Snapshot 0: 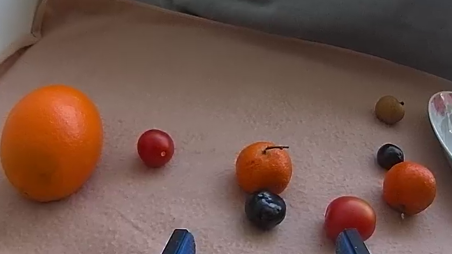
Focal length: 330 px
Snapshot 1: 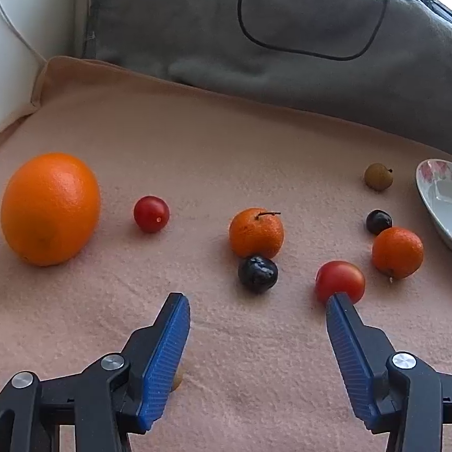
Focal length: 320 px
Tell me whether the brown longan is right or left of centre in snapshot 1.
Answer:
right
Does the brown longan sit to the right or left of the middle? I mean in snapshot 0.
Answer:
right
